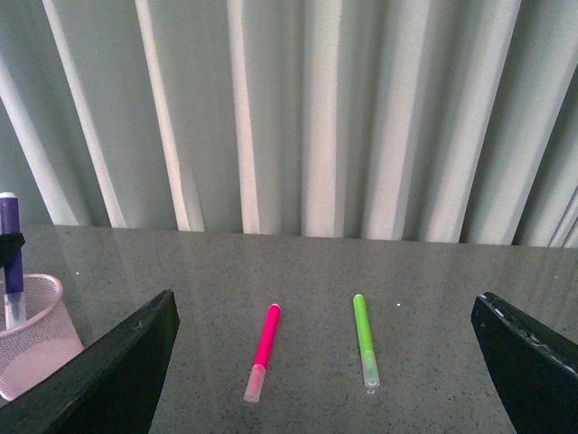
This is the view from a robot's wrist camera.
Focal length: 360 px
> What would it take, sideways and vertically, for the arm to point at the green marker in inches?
3.2in to the right / 10.3in down
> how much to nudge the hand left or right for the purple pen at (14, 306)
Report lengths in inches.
10.9in to the left
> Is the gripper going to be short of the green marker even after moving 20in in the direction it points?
no
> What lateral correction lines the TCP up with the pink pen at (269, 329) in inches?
1.3in to the left
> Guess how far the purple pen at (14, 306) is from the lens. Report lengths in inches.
13.7in
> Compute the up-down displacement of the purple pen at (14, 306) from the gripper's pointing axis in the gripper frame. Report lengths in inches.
6.9in down
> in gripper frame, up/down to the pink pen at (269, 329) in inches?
10.3in down
